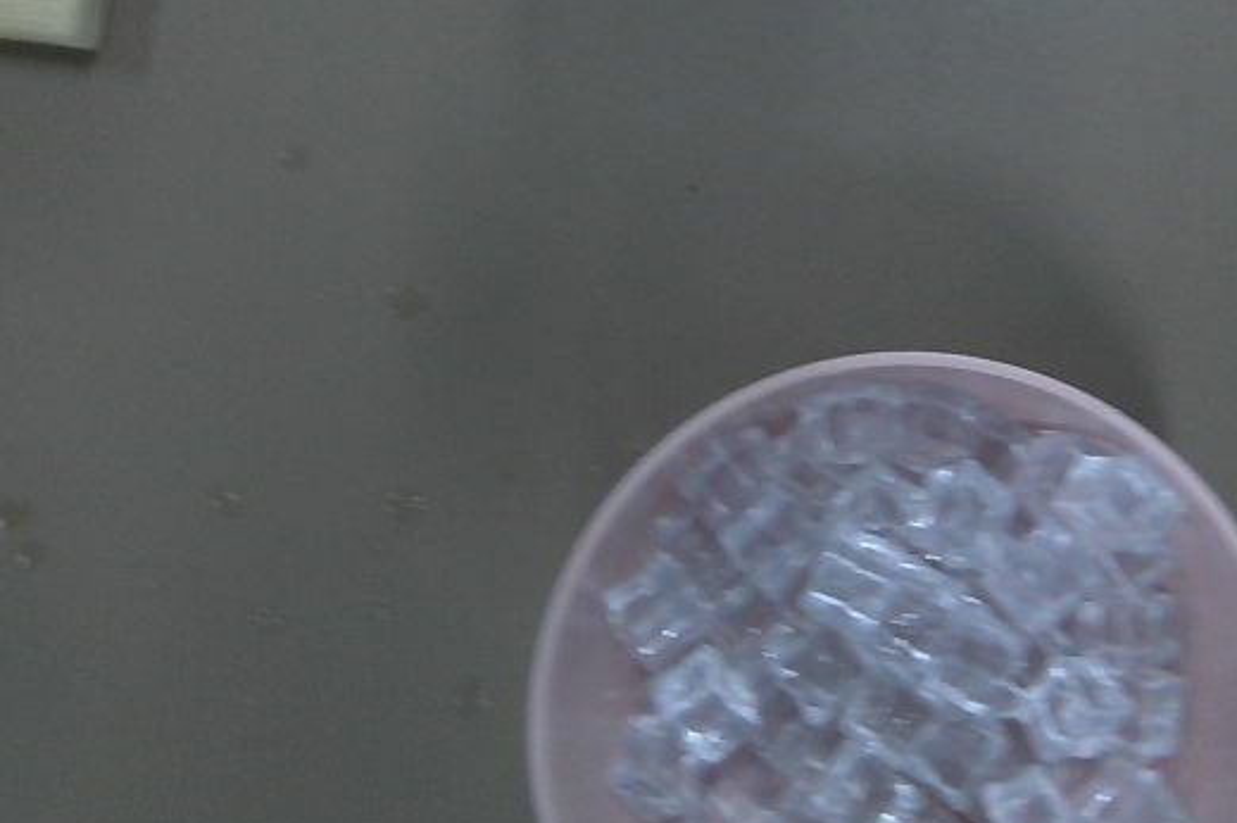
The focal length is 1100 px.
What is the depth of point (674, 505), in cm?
33.3
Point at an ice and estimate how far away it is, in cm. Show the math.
Position in the image: (1081, 705)
Endpoints: (1028, 708), (1133, 708)
Apparent span = 1133 - 1028 = 105 px
Real span ≈ 3.1 cm
Distance from the camera = focal length · real span / apparent span = 1100 · 3.1 / 105 = 32.5 cm
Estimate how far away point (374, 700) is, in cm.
39.9
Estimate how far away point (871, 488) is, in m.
0.328
